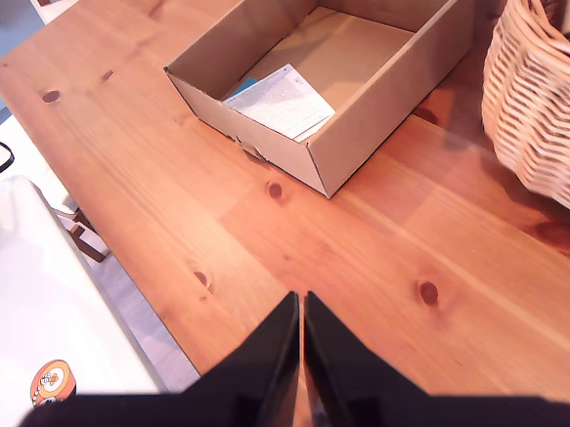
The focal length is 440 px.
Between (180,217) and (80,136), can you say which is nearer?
(180,217)

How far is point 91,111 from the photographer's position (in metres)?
0.557

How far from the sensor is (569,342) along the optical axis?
0.256 metres

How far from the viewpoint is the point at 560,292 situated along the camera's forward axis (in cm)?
27.2

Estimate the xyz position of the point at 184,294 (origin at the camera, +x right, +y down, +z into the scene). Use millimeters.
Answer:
(-82, 66, 363)

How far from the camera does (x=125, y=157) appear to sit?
485 mm

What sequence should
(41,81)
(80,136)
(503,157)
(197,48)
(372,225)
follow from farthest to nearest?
1. (41,81)
2. (80,136)
3. (197,48)
4. (372,225)
5. (503,157)

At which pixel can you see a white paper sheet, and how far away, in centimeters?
(279, 101), 45.0 centimeters

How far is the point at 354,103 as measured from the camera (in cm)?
31.7

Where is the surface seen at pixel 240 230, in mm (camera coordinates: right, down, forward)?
(-39, 14, 381)

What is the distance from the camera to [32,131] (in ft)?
1.885

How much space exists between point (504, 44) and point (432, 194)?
130mm

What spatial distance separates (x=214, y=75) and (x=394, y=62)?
20.5cm

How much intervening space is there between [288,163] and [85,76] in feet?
1.288

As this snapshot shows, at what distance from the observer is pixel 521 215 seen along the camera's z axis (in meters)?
0.307

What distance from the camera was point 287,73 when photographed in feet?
1.536

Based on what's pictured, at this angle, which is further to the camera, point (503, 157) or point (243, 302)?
point (243, 302)

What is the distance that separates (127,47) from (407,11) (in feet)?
1.260
